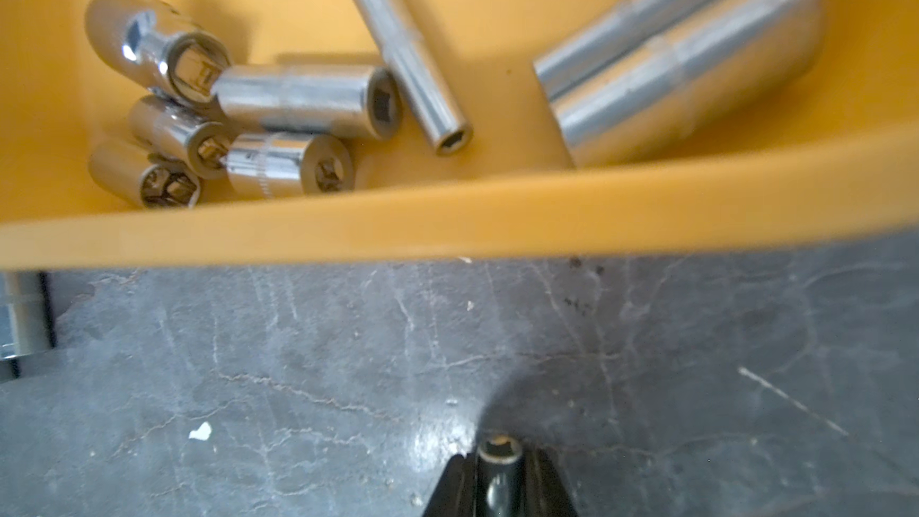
From the hand camera's perspective, the slim silver socket seen at (497, 469) is offset from the gripper centerline by 1.0 cm up.
